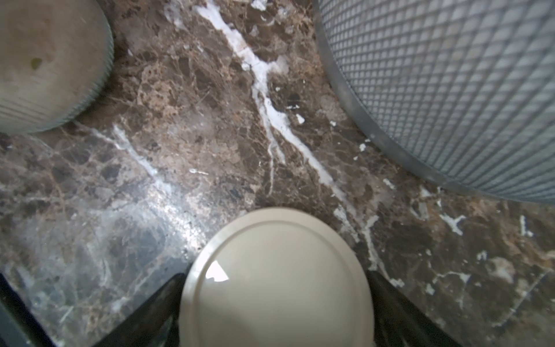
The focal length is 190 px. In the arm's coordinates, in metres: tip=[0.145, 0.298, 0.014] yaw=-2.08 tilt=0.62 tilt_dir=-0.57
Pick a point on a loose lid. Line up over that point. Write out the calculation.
Loose lid: at (276, 264)
Going straight down, the gripper lands at: (277, 283)
Offset right in the picture ≈ -0.001 m
Offset up in the picture ≈ 0.012 m
Picture right, in the arm's axes = (cos(yaw), sin(yaw)) = (cos(-2.08), sin(-2.08)) = (-0.487, -0.873)
Picture up, in the arm's axes = (-sin(yaw), cos(yaw)) = (0.873, -0.487)
Move = offset right × picture right + offset up × picture up = -0.001 × (-0.487, -0.873) + 0.012 × (0.873, -0.487) = (0.011, -0.005) m
Target = tip + move = (0.145, 0.298) + (0.011, -0.005) = (0.156, 0.293) m
Length of the move = √(0.011² + (-0.005)²) = 0.012 m
Lined up to begin with (within 0.02 m)? 0.012 < 0.02, so yes
